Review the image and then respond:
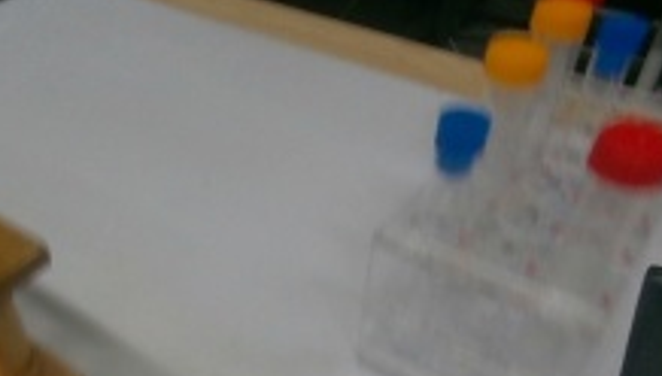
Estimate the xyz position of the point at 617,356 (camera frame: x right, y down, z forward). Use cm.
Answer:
(12.1, 7.3, 29.8)

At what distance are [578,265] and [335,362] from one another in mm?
110

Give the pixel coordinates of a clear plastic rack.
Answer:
[496,322]

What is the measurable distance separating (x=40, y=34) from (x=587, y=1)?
0.42 m

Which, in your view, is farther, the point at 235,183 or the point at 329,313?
the point at 235,183

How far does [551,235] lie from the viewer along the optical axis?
249mm

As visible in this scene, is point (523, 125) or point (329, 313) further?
point (329, 313)

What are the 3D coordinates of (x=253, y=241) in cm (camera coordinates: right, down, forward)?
(-4.1, 2.8, 34.2)

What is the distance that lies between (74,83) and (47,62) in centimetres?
4.5

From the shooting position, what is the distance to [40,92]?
17.96 inches

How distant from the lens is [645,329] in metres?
0.09

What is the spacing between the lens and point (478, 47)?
1.96m

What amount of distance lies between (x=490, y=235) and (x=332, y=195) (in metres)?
0.14

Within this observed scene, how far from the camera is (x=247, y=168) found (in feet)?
1.29

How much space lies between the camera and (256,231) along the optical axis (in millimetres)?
348

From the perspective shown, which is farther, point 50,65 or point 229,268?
point 50,65

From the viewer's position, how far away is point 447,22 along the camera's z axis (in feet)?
6.13

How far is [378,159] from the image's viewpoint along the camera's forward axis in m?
0.41
